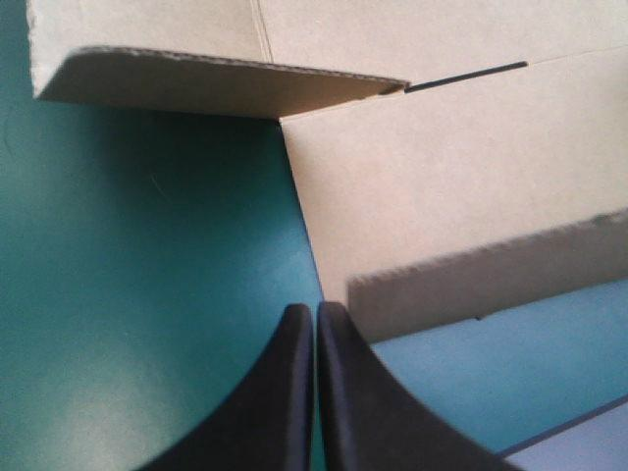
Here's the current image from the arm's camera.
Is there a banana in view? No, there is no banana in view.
Depth of the spot at <540, 447> from the viewer (meters)? A rough figure will do. 0.19 m
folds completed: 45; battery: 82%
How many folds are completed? 45 folds
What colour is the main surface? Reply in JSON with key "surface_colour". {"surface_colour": "teal"}
Give an estimate of the distance between the spot at <565, 58> and the box @ <441, 186>. I need it in meters. A rough figure will do. 0.09 m
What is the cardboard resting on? a teal surface
